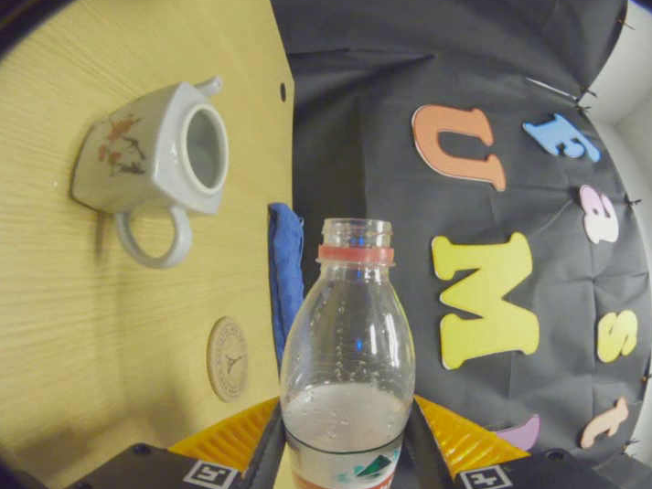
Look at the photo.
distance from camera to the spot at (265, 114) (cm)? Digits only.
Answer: 52.3
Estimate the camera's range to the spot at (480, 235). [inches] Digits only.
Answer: 27.6
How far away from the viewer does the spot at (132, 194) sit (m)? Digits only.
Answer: 0.097
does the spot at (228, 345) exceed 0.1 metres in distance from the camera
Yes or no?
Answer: yes
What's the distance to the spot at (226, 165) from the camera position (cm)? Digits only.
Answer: 14.8
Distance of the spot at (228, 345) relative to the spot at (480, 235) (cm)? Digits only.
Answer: 68.4
